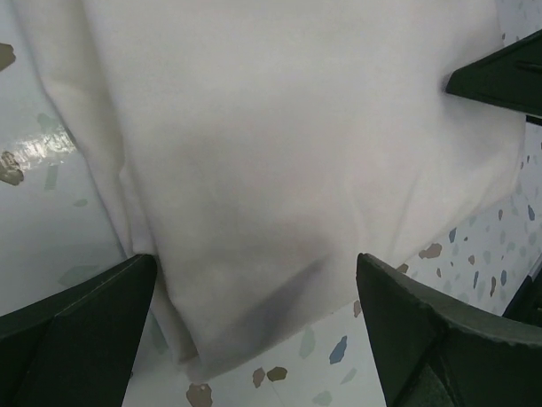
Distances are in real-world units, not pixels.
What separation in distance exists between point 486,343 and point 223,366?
12.1 centimetres

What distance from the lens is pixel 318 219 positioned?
169 millimetres

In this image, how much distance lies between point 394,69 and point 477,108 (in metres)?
0.073

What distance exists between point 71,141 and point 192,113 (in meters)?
0.051

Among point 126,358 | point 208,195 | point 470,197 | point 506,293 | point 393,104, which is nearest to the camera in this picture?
point 126,358

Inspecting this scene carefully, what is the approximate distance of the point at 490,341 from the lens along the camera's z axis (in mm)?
60

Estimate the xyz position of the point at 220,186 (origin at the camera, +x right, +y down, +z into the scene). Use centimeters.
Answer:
(-2.1, -0.7, 14.7)

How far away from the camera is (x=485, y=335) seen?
0.211ft

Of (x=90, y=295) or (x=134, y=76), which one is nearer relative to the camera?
(x=90, y=295)

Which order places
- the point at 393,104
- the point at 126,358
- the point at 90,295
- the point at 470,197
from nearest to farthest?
1. the point at 90,295
2. the point at 126,358
3. the point at 393,104
4. the point at 470,197

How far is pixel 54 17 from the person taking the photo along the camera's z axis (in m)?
0.138

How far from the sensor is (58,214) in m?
0.140

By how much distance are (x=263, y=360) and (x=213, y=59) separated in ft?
0.515

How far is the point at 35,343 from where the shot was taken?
73mm

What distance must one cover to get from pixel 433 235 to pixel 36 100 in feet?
0.725

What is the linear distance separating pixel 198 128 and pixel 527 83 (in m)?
0.184

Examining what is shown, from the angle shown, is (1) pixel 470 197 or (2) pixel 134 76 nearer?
(2) pixel 134 76

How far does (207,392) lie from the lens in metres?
0.174

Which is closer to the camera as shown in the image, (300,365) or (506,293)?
(300,365)

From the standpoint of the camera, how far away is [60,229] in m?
0.140

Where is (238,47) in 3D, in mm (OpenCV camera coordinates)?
(-15, -70, 154)

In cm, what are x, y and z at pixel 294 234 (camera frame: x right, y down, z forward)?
(1.1, 1.5, 16.2)

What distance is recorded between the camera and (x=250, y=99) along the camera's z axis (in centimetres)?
15.3
